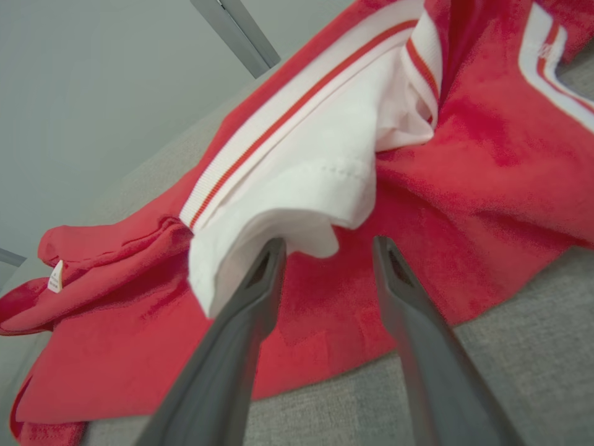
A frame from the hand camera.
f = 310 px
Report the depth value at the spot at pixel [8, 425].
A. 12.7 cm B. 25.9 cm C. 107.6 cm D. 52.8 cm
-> B.
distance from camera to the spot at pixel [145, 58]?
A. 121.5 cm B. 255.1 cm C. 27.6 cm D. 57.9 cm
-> D.
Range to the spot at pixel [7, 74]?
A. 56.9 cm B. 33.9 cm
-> A.
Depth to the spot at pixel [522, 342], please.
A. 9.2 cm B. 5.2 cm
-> A.
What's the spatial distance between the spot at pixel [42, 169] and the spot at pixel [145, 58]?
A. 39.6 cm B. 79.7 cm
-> A.
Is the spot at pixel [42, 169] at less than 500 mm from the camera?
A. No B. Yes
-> A.
